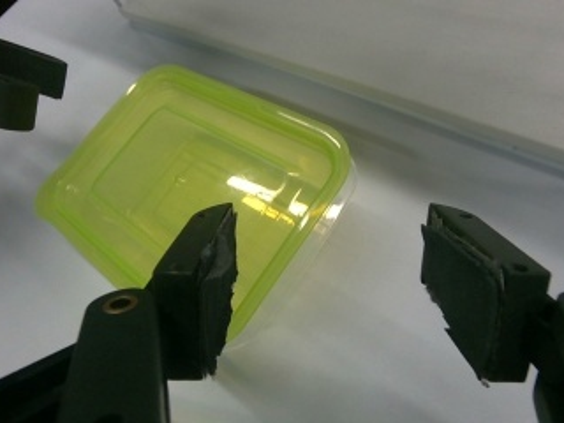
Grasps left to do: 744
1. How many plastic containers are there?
Just one.
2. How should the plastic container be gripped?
Grip it gently by its opposite sides so the thin plastic doesn't bend or the top pop off.
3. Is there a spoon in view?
No, there is no spoon in view.
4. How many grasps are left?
744 grasps
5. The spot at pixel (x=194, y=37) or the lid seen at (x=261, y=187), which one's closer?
The lid seen at (x=261, y=187).
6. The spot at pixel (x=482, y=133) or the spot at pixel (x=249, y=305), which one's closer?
The spot at pixel (x=249, y=305).
